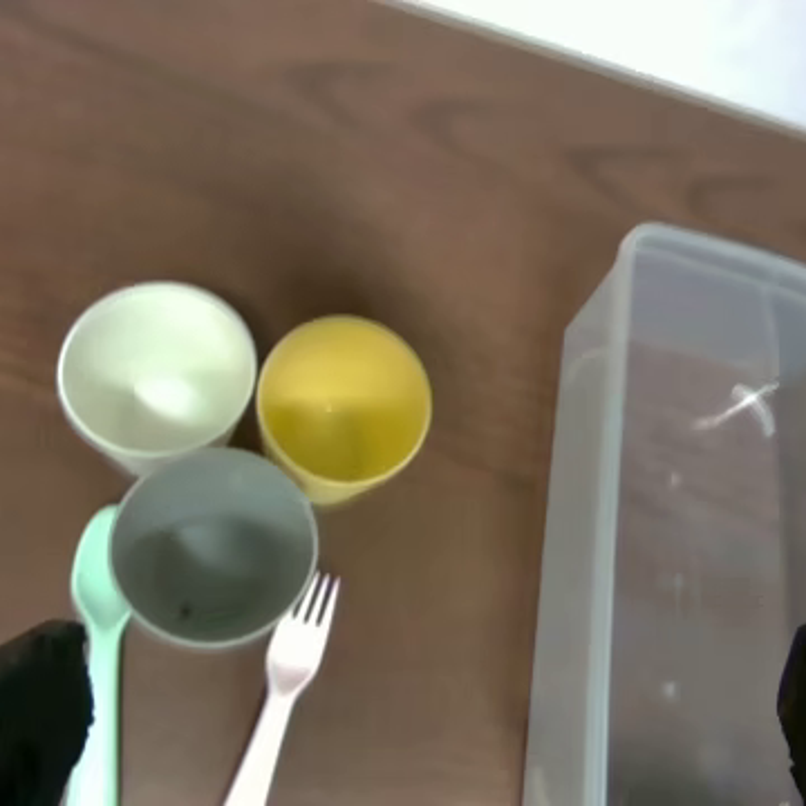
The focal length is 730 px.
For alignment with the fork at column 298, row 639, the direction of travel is left.
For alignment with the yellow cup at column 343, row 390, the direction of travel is left.
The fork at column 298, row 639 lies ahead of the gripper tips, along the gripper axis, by 19.2 centimetres.
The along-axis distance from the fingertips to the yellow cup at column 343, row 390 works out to 27.5 centimetres.
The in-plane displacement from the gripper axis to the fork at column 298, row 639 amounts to 6.1 centimetres left and 18.3 centimetres down.
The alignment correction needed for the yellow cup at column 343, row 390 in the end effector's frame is 4.3 centimetres left and 9.0 centimetres down.
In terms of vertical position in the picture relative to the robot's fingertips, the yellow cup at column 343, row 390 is further up.
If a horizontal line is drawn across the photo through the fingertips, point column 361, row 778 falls below it.
